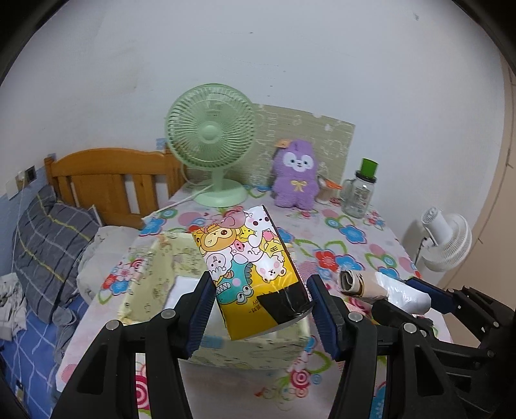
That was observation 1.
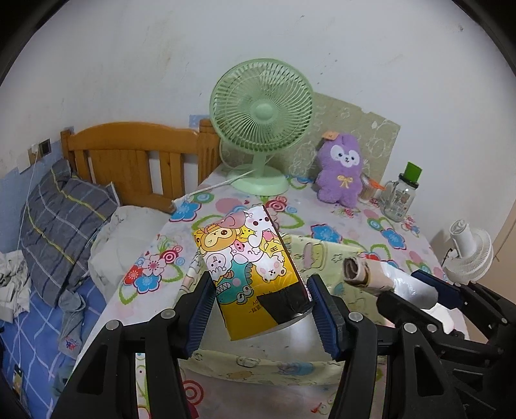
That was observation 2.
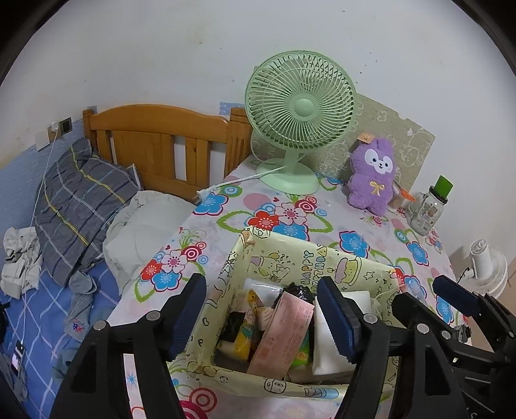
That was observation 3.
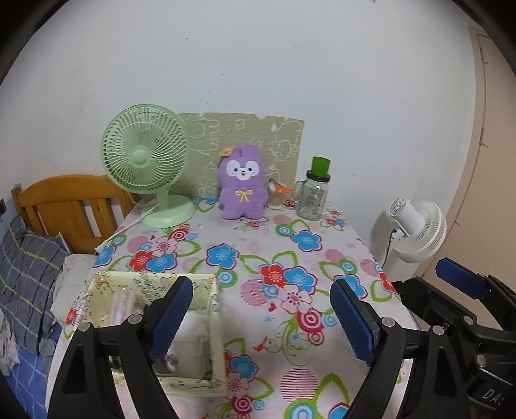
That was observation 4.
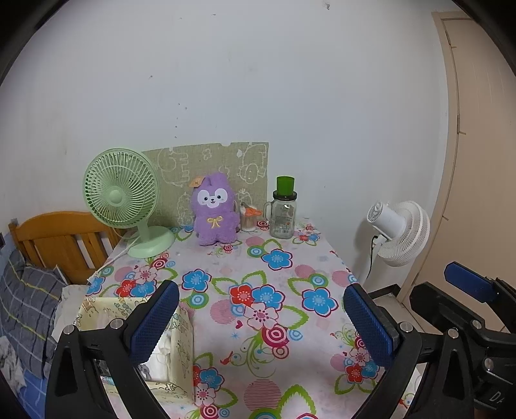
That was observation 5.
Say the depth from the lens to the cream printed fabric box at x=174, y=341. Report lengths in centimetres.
20.8
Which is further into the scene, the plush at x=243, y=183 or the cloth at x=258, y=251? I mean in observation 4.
plush
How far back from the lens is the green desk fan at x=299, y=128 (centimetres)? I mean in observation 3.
33.3
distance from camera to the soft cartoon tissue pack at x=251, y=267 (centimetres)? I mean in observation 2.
10.4
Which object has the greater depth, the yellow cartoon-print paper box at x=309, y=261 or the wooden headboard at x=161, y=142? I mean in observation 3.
wooden headboard
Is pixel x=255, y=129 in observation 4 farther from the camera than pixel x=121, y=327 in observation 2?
Yes.
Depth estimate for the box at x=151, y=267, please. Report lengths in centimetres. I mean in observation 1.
22.6
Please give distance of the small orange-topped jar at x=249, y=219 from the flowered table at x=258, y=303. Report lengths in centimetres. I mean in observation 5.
30.5
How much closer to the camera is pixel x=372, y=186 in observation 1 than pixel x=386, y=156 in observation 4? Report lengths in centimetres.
11.6
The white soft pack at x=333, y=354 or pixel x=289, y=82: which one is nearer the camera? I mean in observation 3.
white soft pack at x=333, y=354
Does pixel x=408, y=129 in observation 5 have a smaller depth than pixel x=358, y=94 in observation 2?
No.
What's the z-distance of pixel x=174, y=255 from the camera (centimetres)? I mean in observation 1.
28.5
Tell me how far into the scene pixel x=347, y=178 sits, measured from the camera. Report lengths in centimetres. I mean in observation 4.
68.5
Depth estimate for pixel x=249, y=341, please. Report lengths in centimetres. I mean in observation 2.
20.8
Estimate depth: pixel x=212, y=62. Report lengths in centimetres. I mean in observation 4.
42.0
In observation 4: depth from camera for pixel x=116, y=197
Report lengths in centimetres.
56.6
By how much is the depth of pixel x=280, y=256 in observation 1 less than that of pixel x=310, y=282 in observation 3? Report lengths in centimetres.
12.7
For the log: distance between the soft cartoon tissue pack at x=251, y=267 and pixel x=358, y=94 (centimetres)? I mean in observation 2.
61.9
